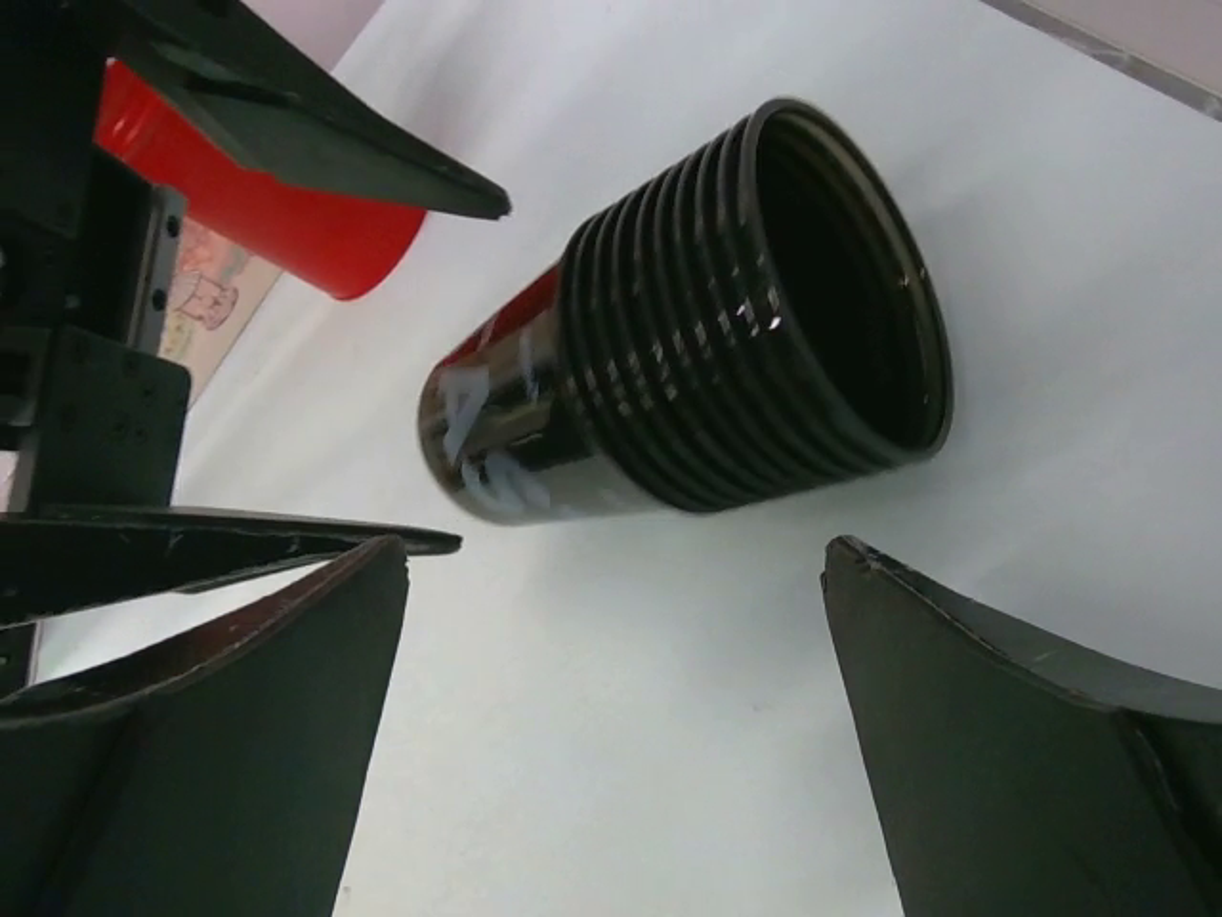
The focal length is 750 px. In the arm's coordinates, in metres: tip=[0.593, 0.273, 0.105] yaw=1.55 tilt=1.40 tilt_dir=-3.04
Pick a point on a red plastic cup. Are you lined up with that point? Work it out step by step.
Red plastic cup: pixel (289, 213)
Spot straight below the gripper: (785, 633)
Error right in the picture ≈ -0.219 m
Error up in the picture ≈ 0.236 m
Picture right, in the arm's axes = (cos(yaw), sin(yaw)) = (cos(1.55), sin(1.55)) = (0.021, 1.000)
Picture up, in the arm's axes = (-sin(yaw), cos(yaw)) = (-1.000, 0.021)
Move = error right × picture right + error up × picture up = -0.219 × (0.021, 1.000) + 0.236 × (-1.000, 0.021) = (-0.241, -0.214) m
Target = tip + move = (0.593, 0.273) + (-0.241, -0.214) = (0.352, 0.059) m
Length of the move = √((-0.241)² + (-0.214)²) = 0.322 m
Lined up (within 0.02 m)? 0.322 ≥ 0.02, so no
